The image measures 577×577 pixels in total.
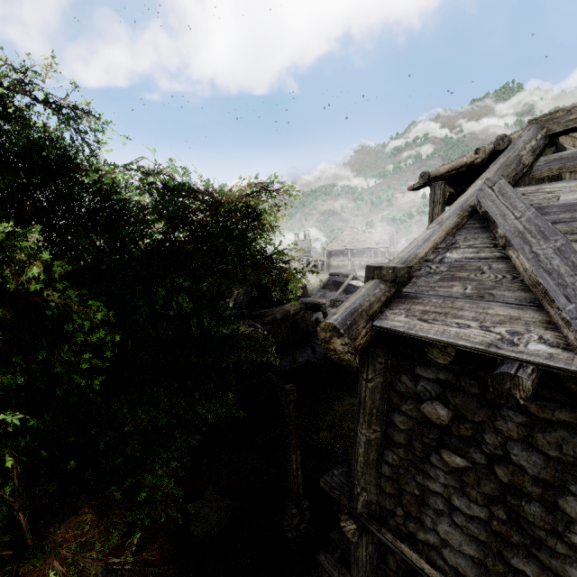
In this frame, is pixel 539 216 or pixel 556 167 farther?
pixel 556 167

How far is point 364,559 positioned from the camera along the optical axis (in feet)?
12.9

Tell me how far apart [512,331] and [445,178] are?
6748mm

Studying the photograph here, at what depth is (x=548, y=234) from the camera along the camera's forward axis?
2809mm

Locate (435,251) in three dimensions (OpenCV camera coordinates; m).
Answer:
(1.87, -0.47, 3.68)

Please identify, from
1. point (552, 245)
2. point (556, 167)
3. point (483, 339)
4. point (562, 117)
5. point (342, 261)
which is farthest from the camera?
point (342, 261)

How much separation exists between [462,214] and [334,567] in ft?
27.1

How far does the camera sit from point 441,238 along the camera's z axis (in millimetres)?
3848

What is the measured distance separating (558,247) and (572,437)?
1588 millimetres

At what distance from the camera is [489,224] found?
3627 mm

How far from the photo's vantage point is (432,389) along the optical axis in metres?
3.15

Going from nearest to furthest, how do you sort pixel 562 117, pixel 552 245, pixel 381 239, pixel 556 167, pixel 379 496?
pixel 552 245, pixel 379 496, pixel 556 167, pixel 562 117, pixel 381 239

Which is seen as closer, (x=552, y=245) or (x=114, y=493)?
(x=552, y=245)

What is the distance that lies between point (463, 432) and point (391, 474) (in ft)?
4.05

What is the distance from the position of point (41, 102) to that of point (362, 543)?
7.58 m

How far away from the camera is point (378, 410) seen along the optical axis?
3.64 metres

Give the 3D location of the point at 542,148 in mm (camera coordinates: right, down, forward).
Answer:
(4852, -2680, 5516)

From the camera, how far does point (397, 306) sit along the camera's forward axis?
3.08m

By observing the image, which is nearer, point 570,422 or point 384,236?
point 570,422

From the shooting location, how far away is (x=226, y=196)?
5633 mm

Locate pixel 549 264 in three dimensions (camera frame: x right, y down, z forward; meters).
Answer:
(2.20, -0.20, 2.43)

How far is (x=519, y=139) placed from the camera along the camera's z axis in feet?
18.1

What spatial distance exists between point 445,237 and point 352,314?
73.2 inches
